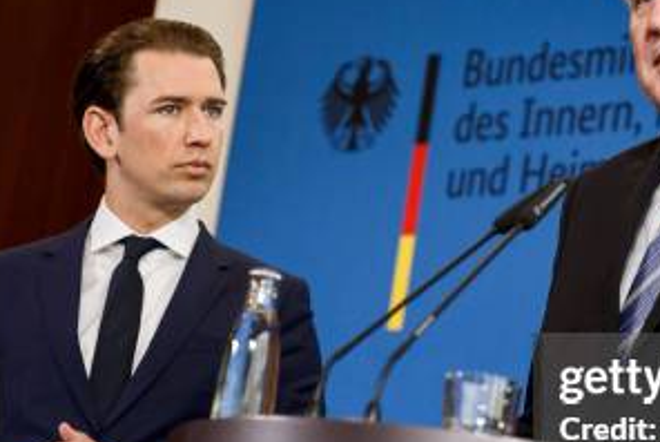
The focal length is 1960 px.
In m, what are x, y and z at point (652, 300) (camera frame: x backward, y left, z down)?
(-2.54, -0.42, 0.10)

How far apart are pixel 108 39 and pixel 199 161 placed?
1.32 ft

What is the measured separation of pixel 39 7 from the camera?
7603mm

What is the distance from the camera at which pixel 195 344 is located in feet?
11.7

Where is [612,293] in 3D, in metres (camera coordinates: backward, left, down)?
(-2.60, -0.38, 0.10)

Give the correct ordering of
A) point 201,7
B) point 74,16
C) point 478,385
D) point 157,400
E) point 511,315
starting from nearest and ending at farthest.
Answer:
1. point 478,385
2. point 157,400
3. point 511,315
4. point 201,7
5. point 74,16

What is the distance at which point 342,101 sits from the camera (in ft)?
18.6

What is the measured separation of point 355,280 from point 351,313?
0.10 m

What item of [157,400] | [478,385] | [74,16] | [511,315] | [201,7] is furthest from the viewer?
[74,16]

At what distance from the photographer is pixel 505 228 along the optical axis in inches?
93.6

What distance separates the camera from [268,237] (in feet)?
18.7

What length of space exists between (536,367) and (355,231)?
286 centimetres

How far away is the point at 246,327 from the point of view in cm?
235

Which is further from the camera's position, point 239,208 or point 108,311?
point 239,208

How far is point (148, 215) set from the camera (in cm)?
383

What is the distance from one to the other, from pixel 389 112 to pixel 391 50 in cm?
19

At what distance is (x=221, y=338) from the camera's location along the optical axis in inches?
142

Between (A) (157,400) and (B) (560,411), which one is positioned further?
(A) (157,400)

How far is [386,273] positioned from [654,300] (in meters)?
2.90

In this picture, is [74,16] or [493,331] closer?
[493,331]

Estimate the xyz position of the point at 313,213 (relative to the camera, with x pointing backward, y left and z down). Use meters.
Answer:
(-5.64, 0.05, -0.02)

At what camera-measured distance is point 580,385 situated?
2.49m

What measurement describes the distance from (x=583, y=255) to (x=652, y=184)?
0.14 metres
